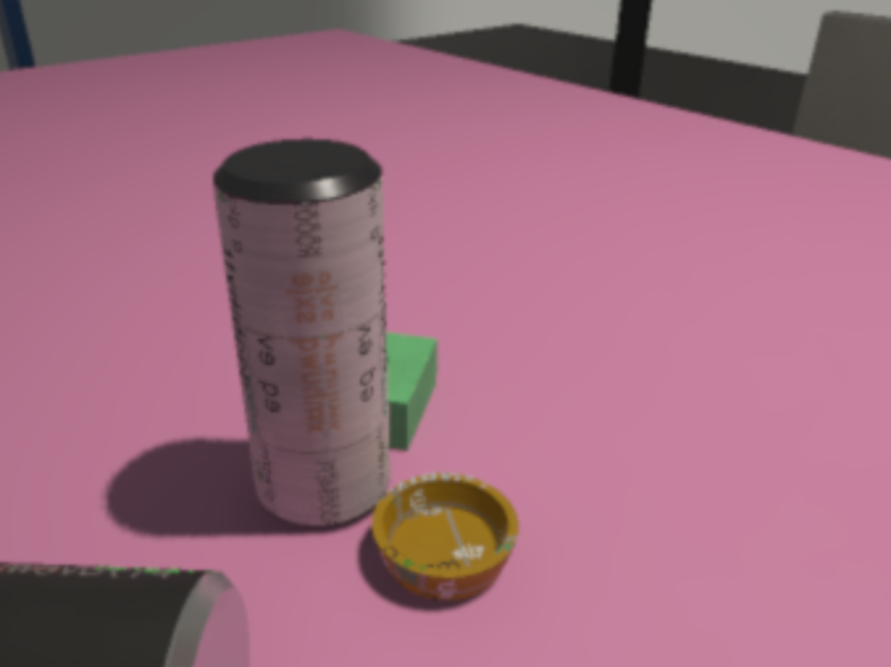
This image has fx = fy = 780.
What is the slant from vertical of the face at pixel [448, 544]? Roughly 90°.
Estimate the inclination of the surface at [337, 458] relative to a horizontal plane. Roughly 90°.
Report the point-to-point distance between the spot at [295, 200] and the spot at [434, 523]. Roughly 5.2 in.
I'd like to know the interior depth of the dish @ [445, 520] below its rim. Roughly 0.5 in.
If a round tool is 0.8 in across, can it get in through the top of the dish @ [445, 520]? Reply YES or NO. YES.
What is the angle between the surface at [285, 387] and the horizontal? Roughly 90°.
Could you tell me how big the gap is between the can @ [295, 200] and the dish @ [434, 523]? Roughly 0.3 in.
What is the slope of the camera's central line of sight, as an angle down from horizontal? Roughly 30°.
